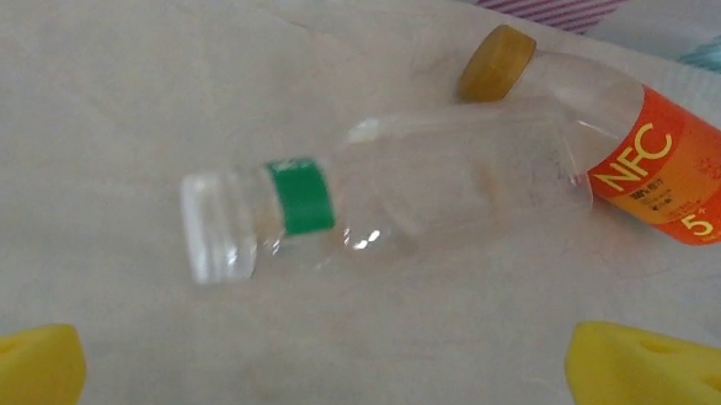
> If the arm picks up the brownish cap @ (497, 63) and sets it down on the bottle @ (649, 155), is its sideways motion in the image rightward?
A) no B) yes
B)
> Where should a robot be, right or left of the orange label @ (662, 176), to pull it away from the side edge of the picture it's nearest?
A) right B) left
B)
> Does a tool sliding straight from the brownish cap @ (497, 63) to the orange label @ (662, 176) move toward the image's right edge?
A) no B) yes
B)
